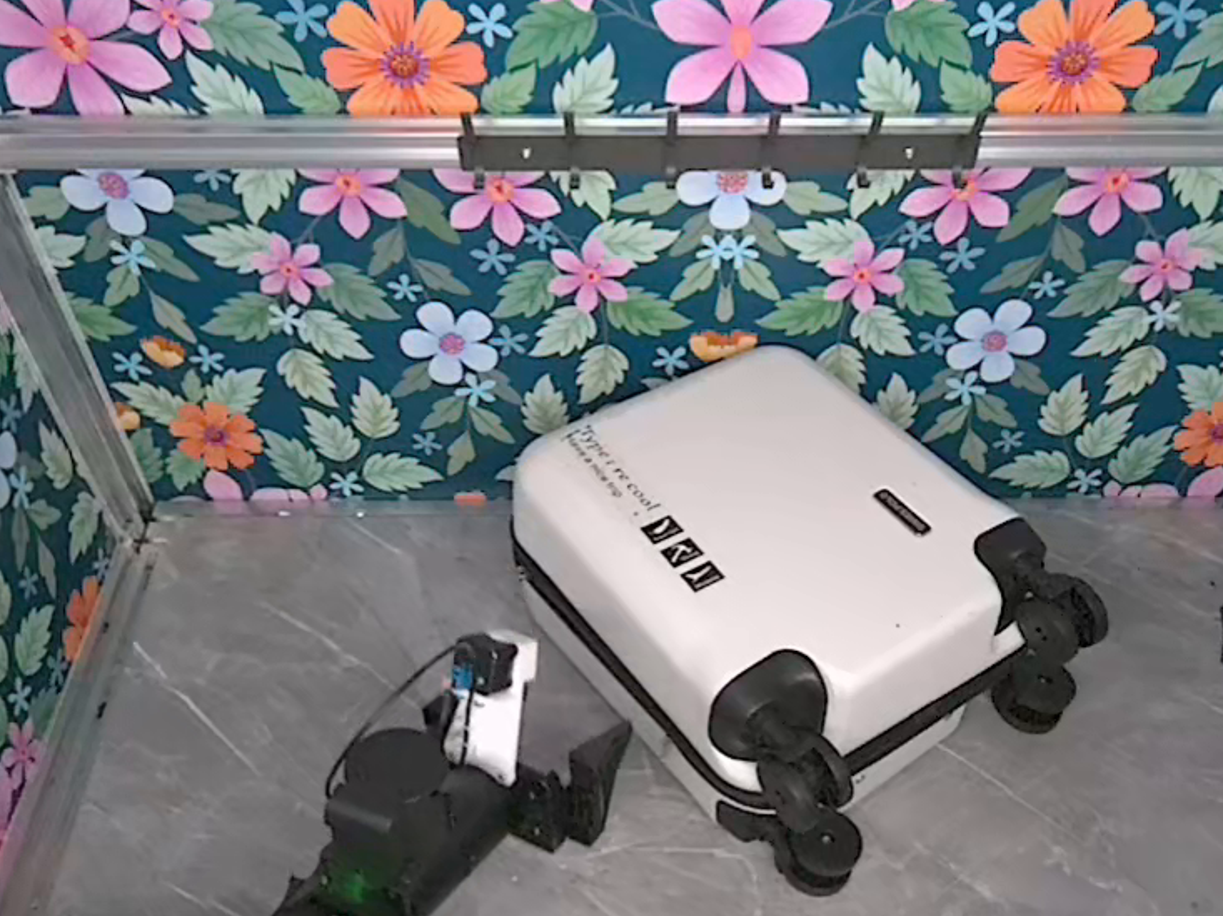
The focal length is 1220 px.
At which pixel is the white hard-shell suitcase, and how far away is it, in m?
(770, 563), 0.901 m
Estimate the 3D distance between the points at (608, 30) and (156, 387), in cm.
54.8
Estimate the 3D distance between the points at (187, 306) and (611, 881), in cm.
62.0
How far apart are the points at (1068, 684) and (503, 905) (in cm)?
51.2
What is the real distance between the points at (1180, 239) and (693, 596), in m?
0.536
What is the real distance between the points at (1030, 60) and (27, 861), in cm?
102.3
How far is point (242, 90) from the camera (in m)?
0.929
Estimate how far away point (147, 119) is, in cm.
94.2
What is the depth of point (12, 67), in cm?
91.4
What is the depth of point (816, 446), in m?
0.994
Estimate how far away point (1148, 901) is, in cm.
96.0
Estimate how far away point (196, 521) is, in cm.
123.2
